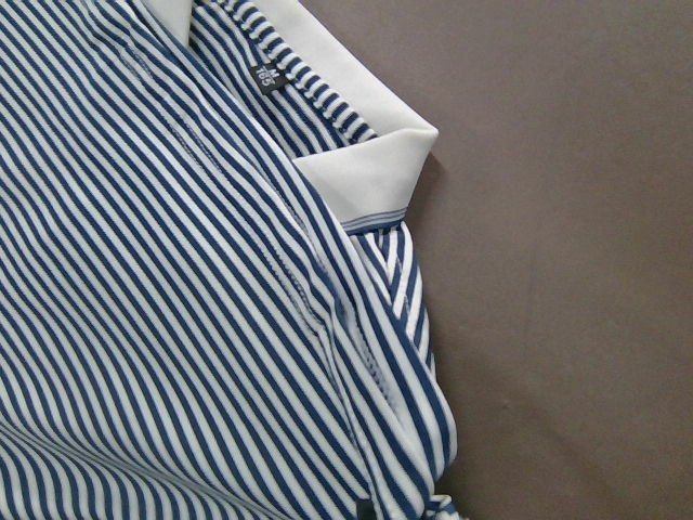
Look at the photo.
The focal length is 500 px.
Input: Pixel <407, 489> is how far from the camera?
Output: I'd estimate 0.172 m.
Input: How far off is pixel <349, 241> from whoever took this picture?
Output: About 0.197 m.
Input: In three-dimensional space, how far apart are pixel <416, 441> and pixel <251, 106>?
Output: About 0.162 m apart.
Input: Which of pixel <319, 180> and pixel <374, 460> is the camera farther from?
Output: The more distant is pixel <319, 180>.
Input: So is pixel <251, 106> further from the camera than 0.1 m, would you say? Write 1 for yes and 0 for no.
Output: 1
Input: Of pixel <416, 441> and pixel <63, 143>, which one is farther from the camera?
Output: Pixel <63, 143> lies farther out.
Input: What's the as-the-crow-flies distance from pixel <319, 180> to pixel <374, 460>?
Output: Somewhere around 0.112 m.
